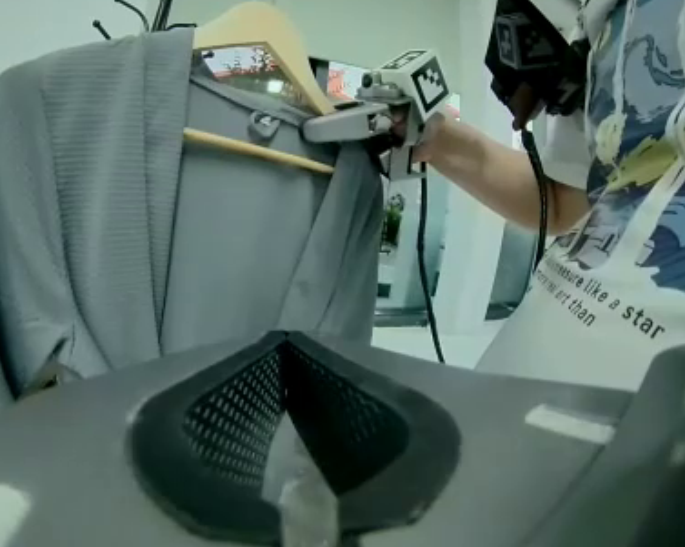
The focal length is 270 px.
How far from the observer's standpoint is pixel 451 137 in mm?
339

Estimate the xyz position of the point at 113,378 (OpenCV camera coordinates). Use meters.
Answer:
(-0.063, 0.035, 0.063)

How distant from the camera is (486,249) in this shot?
1348 mm

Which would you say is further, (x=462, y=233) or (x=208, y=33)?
(x=462, y=233)

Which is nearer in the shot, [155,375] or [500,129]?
[155,375]

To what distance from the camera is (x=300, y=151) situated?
271 millimetres

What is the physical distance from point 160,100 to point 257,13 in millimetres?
136

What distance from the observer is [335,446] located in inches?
3.61

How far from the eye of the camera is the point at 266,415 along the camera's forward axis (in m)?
0.099

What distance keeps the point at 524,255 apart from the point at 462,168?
6.417 ft

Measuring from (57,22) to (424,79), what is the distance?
1.458 meters

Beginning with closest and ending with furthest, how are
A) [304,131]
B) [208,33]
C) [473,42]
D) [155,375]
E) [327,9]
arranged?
1. [155,375]
2. [208,33]
3. [304,131]
4. [327,9]
5. [473,42]

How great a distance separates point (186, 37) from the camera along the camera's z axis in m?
0.158

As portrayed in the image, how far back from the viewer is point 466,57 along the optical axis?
1.156 m

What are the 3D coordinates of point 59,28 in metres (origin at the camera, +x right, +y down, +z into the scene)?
(-1.121, -0.930, 0.434)

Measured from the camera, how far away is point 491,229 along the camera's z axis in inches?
52.24

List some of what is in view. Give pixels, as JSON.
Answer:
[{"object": "garment", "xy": [104, 213]}]

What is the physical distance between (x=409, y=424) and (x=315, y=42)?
1.338 meters
